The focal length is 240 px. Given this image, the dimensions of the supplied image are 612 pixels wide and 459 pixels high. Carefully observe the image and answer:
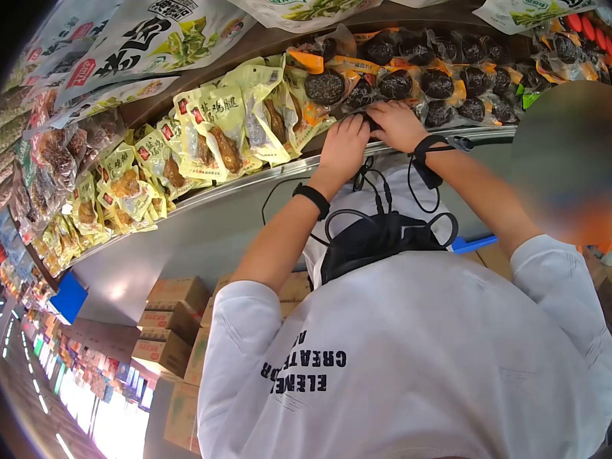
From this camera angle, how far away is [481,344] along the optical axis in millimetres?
138

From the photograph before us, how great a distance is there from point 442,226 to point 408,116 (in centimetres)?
25.5

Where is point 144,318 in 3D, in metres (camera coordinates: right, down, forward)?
(-1.428, 0.749, 1.586)

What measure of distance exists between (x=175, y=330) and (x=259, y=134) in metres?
1.584

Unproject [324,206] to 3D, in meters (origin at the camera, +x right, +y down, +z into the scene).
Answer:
(0.032, -0.039, 0.405)

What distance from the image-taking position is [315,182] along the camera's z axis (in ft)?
1.336

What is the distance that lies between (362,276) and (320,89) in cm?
36.4

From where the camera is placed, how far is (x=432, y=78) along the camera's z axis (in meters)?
0.381

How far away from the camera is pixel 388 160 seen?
0.676 meters

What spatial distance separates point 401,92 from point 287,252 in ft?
1.358

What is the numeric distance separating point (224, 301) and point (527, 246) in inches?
14.57

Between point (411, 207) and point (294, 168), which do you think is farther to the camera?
point (294, 168)

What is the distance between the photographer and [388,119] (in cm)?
39.2

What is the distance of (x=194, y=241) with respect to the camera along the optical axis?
187.2 cm

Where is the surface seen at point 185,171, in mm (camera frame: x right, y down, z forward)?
(-284, -134, 487)

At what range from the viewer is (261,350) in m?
0.227

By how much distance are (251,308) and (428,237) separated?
0.274m

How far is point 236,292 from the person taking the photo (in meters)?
0.283

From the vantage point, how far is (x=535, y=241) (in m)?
0.161
